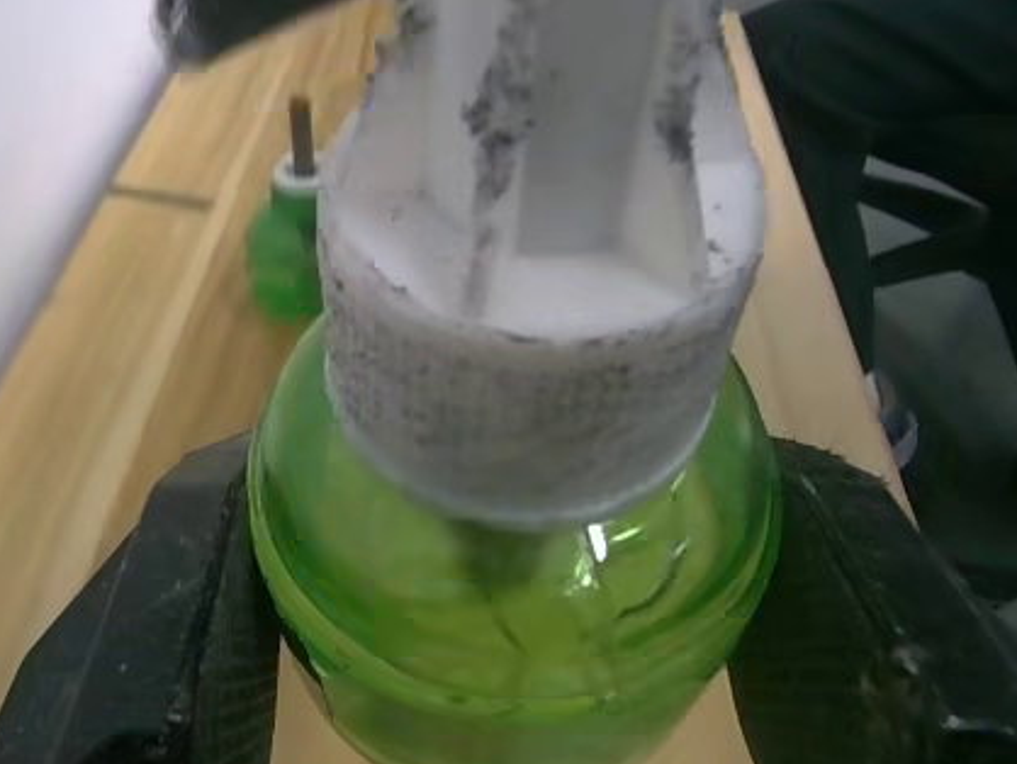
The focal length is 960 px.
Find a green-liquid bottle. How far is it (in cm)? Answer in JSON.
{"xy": [502, 665], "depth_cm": 6.5}
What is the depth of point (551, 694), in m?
0.066
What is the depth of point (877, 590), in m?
0.064
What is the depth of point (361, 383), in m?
0.060
